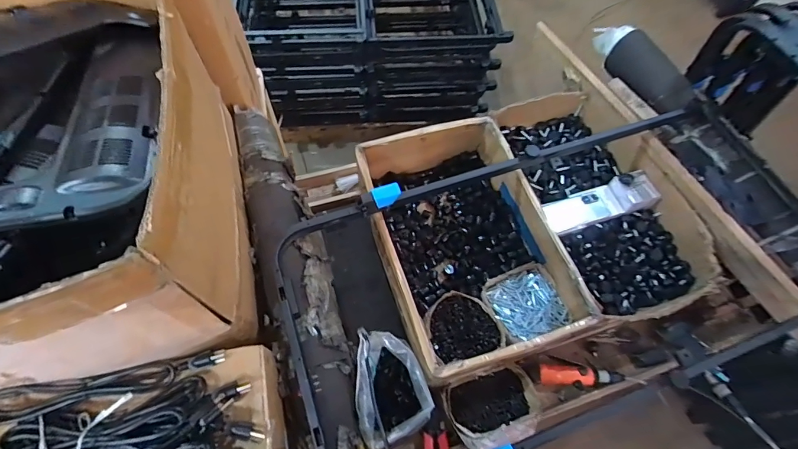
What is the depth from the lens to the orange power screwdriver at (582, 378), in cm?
88.3
